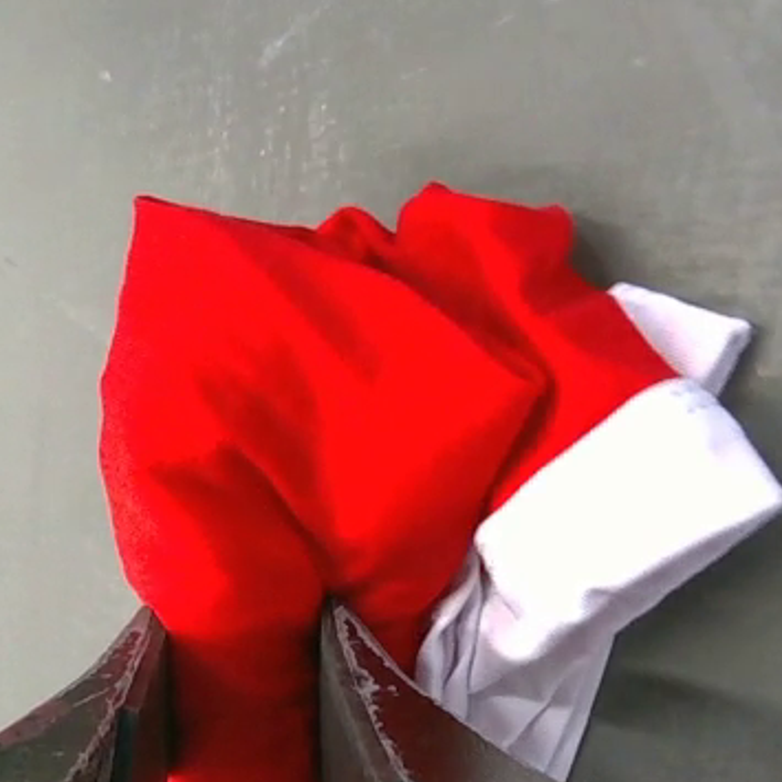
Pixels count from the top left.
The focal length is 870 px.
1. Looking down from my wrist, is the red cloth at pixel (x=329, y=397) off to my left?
No.
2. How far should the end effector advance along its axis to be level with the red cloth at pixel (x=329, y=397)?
Approx. 1.1 cm.
